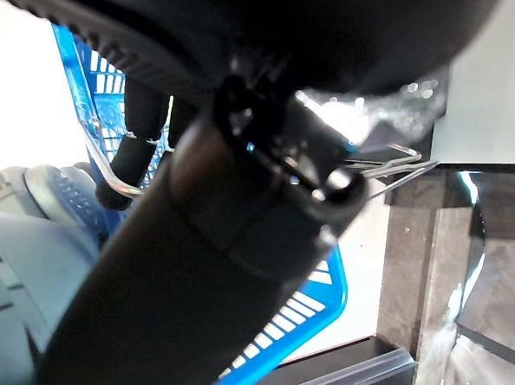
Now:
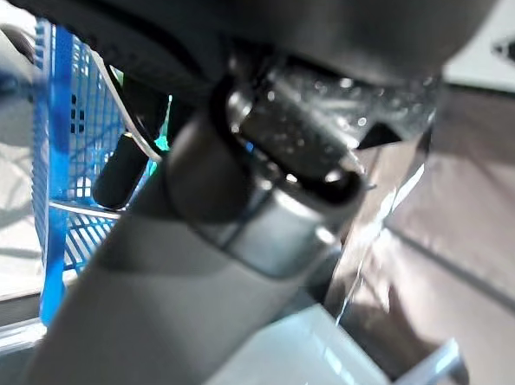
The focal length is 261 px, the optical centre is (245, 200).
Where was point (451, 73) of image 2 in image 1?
[486, 162]
